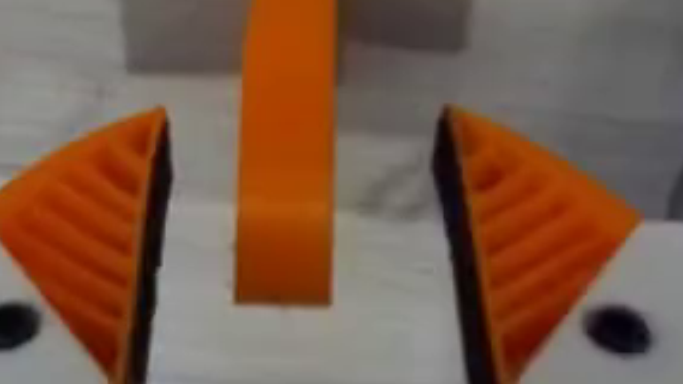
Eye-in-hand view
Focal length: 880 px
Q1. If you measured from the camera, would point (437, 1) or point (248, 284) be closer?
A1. Going with point (248, 284).

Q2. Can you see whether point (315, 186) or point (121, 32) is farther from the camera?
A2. Point (121, 32) is the farther one.

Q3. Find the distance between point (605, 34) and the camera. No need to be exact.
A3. Around 24 cm.

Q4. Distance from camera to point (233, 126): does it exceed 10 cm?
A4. Yes

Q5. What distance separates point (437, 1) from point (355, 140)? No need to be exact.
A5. About 5 cm apart.

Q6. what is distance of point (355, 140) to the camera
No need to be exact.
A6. Approximately 26 cm.

